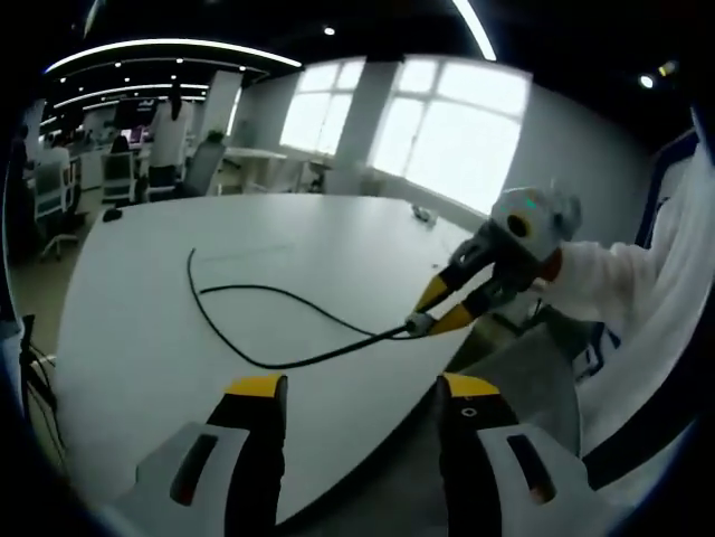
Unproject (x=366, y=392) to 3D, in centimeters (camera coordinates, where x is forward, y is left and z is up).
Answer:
(35.6, -1.0, -19.9)

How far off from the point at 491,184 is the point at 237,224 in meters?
2.285

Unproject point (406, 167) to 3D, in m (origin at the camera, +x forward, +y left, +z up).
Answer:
(2.587, -0.535, 1.233)

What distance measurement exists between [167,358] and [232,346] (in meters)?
0.126

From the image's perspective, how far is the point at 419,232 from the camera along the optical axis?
1.355 metres

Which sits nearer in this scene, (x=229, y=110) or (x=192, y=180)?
(x=192, y=180)

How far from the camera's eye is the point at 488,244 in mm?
223

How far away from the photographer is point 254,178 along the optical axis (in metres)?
3.295

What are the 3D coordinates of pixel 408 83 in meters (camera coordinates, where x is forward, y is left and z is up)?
(2.220, -0.589, 2.334)

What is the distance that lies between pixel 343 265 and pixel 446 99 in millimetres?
2529

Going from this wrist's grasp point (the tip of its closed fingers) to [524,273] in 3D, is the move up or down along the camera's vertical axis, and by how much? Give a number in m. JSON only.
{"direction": "up", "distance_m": 0.056}

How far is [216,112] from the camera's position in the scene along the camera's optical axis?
3.540m

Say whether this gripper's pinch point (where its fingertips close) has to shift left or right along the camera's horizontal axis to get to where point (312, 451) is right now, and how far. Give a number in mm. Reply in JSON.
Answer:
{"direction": "left", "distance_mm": 68}

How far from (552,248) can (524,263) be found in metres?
0.038

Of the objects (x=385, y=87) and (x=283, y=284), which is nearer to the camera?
(x=283, y=284)

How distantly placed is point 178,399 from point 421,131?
2.934 metres

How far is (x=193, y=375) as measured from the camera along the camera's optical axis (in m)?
0.270

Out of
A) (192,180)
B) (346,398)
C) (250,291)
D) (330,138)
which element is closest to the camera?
(346,398)

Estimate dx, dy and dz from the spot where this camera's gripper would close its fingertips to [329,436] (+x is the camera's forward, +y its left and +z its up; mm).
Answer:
(153, 48, -171)

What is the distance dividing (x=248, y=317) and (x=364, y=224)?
84.4cm

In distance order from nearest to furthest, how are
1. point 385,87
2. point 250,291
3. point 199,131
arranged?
point 250,291, point 385,87, point 199,131

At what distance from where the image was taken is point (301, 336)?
16.73 inches

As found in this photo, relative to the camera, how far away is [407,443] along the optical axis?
0.929ft

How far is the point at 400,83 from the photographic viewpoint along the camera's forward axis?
2.282 metres

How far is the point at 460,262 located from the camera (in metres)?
0.235

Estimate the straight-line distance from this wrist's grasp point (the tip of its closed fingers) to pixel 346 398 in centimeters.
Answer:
26.3

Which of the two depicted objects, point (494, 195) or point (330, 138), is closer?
point (494, 195)
